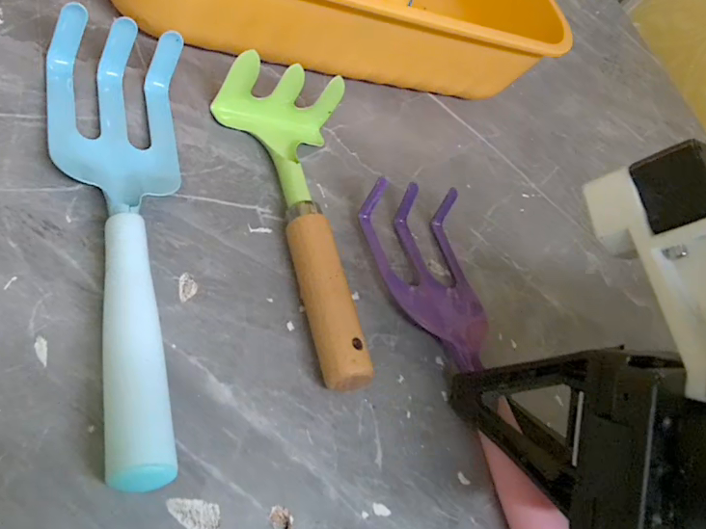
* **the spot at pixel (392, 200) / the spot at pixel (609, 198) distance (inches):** 6
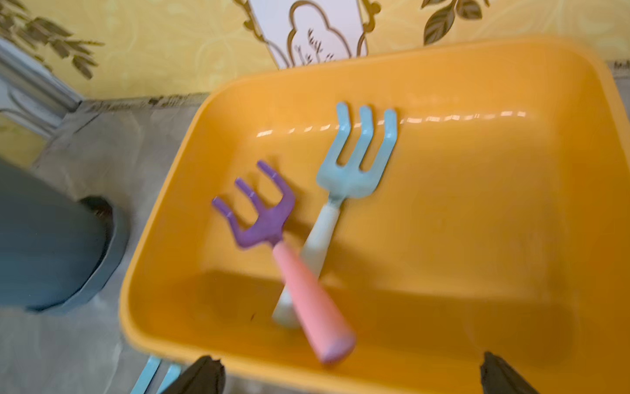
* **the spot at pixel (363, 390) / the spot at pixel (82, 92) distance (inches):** 26
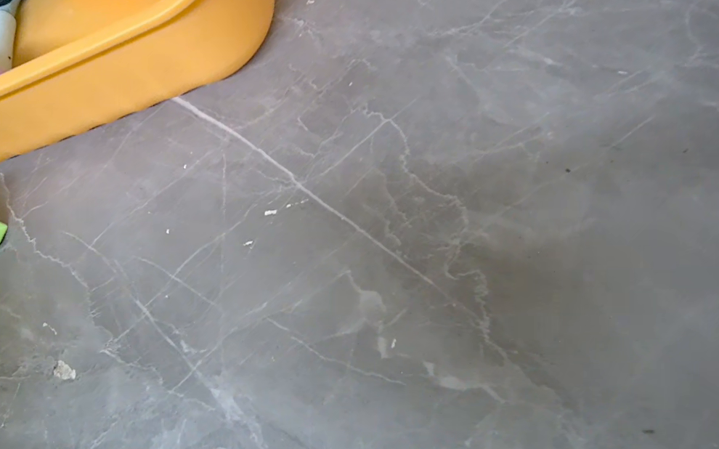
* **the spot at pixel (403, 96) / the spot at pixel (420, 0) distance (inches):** 2
